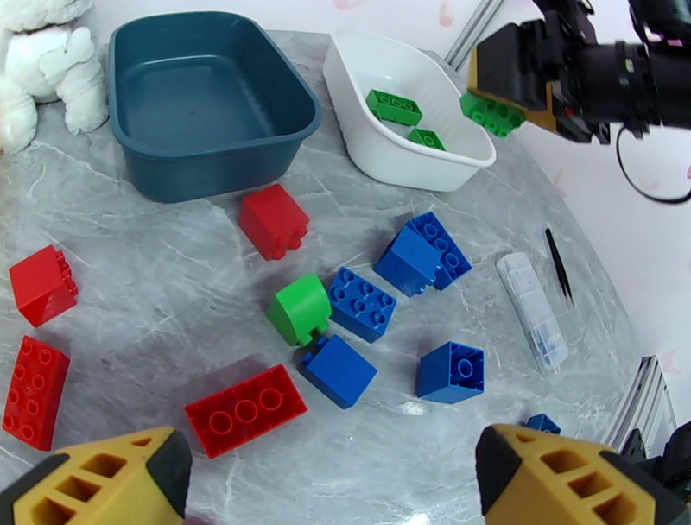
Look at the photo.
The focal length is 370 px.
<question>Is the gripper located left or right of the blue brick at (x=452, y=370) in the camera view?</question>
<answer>left</answer>
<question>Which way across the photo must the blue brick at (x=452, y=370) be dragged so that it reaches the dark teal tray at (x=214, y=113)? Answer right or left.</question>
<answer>left</answer>
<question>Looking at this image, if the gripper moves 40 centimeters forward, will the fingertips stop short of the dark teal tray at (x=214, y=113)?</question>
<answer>no</answer>
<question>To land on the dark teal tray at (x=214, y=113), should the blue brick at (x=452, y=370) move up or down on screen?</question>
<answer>up</answer>
